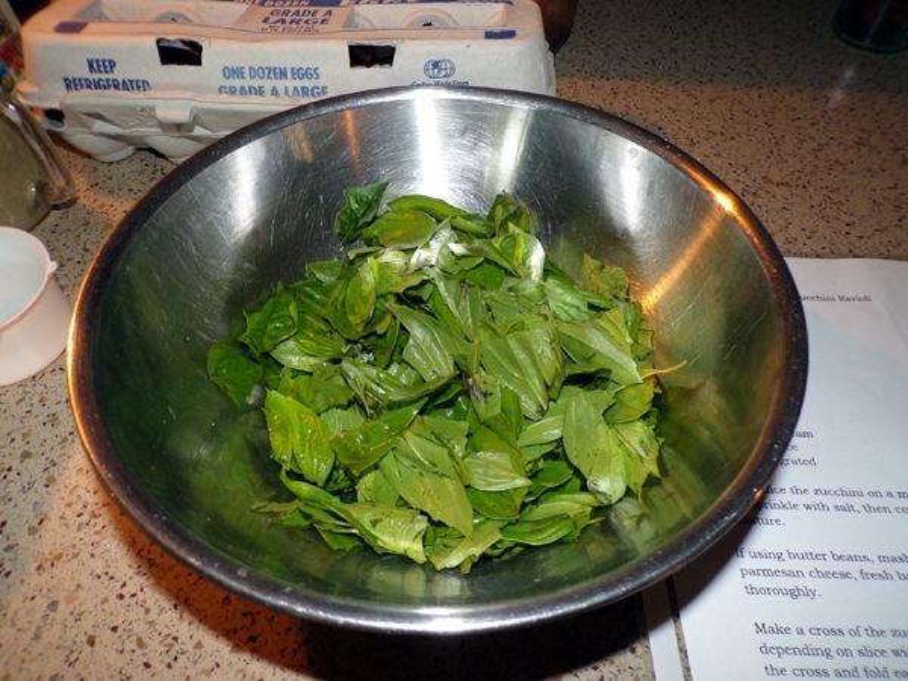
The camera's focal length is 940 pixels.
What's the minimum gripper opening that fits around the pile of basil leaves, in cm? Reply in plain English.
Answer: Probably around 19.5 cm.
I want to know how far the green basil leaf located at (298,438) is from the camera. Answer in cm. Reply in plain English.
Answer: 39.7 cm from the camera.
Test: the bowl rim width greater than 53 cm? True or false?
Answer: False.
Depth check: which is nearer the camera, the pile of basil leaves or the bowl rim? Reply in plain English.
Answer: The bowl rim is nearer.
